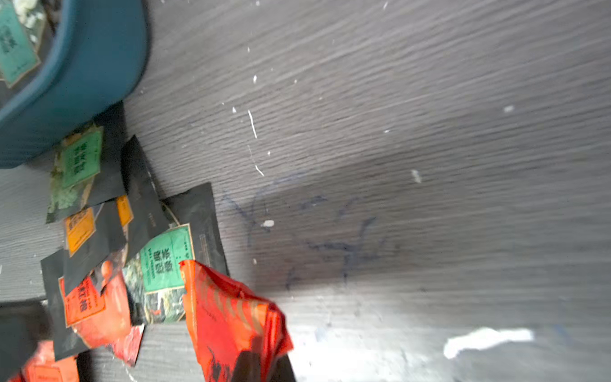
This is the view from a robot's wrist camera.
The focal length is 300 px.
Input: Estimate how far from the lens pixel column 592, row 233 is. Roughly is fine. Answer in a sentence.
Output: Pixel column 592, row 233 sits about 0.13 meters away.
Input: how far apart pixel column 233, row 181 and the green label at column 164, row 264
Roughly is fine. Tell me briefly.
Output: Roughly 0.07 meters in a straight line.
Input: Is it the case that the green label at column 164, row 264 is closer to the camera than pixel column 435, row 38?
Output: No.
